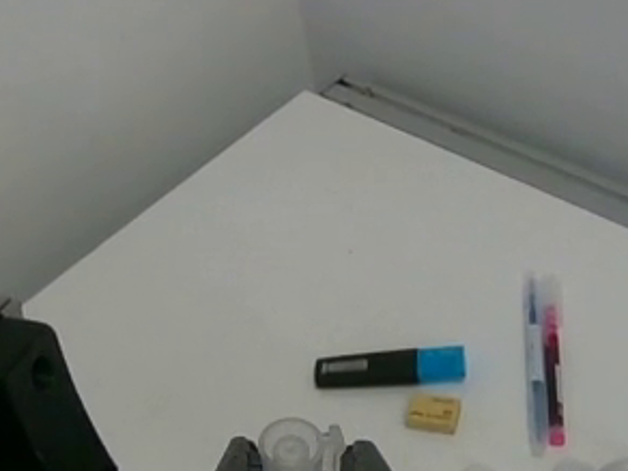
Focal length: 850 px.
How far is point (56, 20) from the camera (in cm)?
72.3
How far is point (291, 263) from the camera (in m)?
0.685
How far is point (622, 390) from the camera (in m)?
0.551
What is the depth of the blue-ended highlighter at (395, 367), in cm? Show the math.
Physical span ≈ 10.4 cm
Edge pixels: (314, 373), (464, 363)
Span in pixels = √((464 - 314)² + (373 - 363)²) = 150 px
Distance = focal length × physical span / span in pixels = 850 × 10.4 / 150 = 58.9 cm
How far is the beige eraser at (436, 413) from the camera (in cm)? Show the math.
Physical span ≈ 3.4 cm
Edge pixels: (407, 410), (458, 416)
Span in pixels = √((458 - 407)² + (416 - 410)²) = 51 px
Distance = focal length × physical span / span in pixels = 850 × 3.4 / 51 = 56.7 cm
